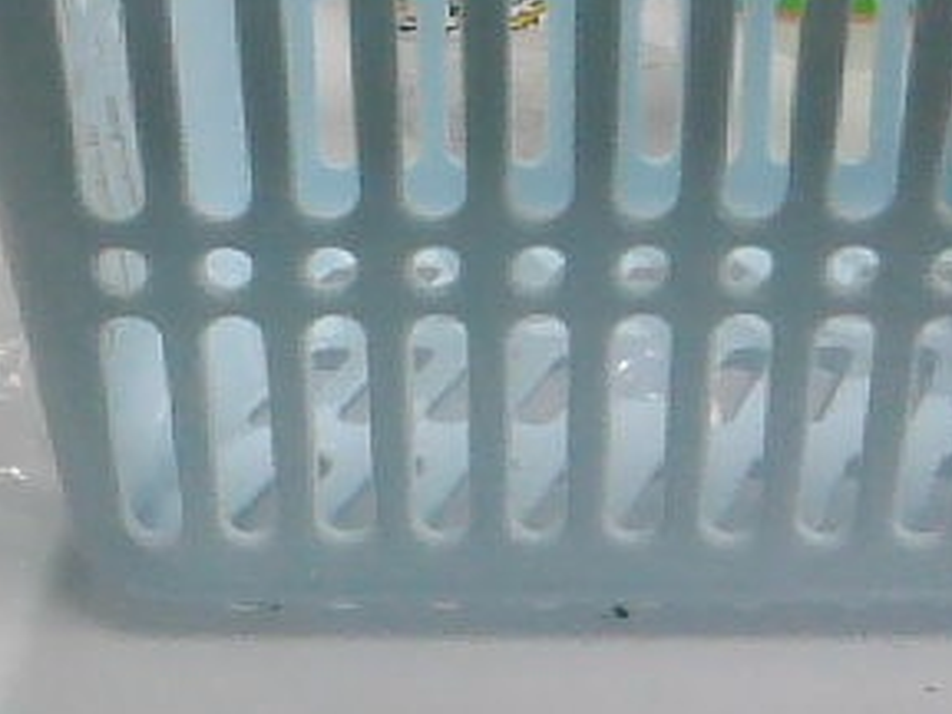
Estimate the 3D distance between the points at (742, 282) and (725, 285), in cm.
0.3
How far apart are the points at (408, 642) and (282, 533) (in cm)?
3.9
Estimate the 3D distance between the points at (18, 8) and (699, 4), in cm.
11.5
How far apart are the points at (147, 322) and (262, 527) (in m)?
0.053
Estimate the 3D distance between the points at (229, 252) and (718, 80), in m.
0.093
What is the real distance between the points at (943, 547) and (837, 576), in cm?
2.2
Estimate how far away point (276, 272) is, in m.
0.296
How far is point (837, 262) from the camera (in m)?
0.295
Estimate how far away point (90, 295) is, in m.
0.299
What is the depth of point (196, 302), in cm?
29.9
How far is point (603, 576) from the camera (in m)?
0.328
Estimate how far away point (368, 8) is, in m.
0.273
